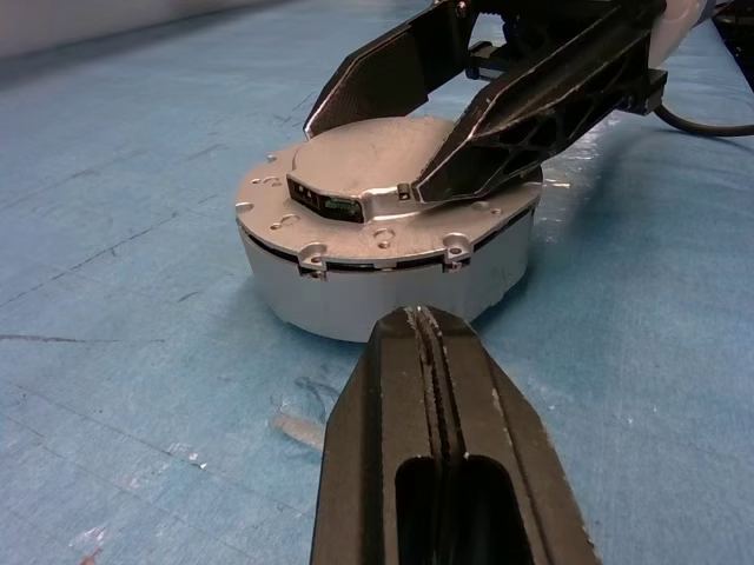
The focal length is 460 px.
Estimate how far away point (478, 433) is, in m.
0.063
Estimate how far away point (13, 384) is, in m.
0.137
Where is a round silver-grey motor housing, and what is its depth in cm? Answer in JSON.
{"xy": [344, 252], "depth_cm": 11.5}
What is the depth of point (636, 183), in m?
0.209
